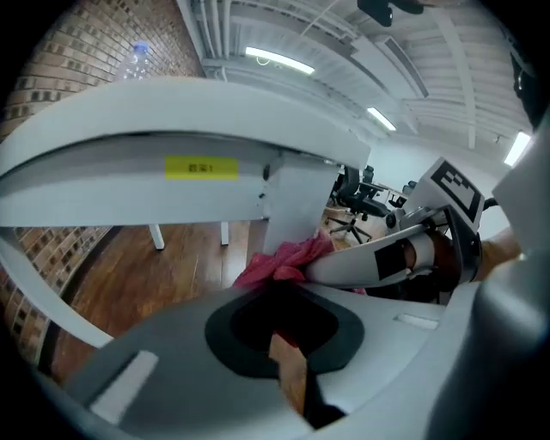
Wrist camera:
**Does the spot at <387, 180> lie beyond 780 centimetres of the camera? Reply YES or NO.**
NO

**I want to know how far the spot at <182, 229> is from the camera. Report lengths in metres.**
It's 1.007 metres away.

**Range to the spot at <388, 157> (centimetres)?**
Estimated at 299.3 centimetres.

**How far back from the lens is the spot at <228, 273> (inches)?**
The spot at <228, 273> sits about 30.3 inches away.

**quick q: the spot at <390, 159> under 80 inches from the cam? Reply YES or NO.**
NO

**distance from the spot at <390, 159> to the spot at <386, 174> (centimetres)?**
roughly 49.1 centimetres

